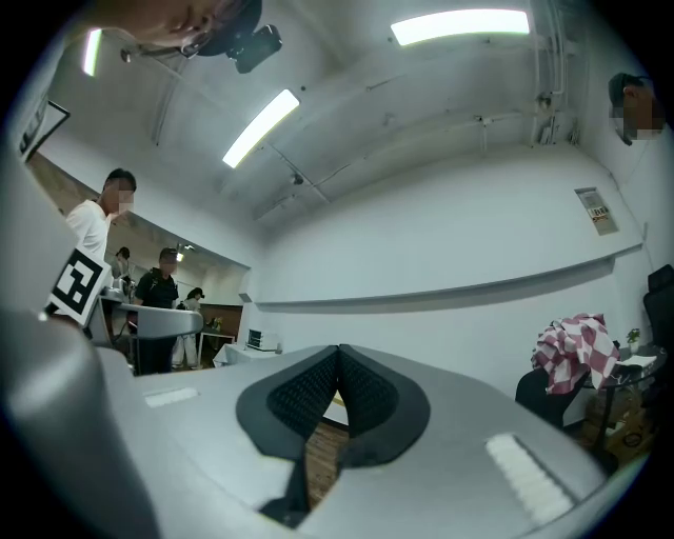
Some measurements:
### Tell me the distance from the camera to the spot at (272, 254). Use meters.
2.83

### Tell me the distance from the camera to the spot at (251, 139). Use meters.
1.24

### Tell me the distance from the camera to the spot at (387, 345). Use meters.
1.37

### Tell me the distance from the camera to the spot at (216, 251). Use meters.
2.31

